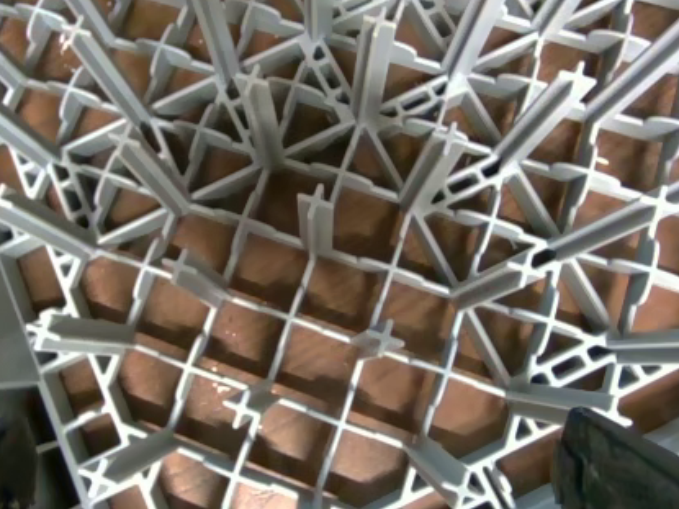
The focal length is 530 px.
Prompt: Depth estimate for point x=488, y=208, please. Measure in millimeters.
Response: 272 mm.

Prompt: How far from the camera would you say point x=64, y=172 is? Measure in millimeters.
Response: 275 mm.

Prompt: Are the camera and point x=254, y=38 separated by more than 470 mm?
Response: No.

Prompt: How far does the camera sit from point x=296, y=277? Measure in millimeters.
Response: 276 mm.

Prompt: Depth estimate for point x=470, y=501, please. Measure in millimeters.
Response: 249 mm.

